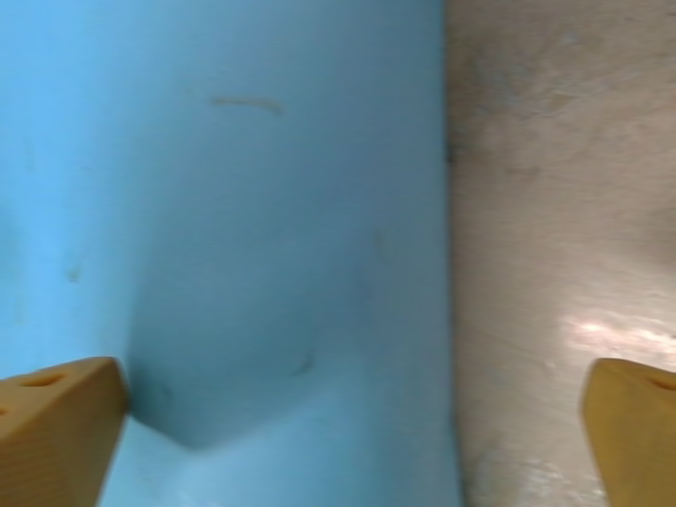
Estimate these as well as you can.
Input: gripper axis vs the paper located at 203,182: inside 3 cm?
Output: No.
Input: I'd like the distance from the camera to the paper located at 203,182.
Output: 8.5 cm.
